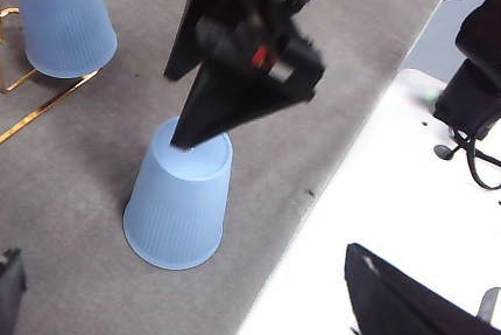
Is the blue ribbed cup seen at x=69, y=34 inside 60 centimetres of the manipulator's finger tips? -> Yes
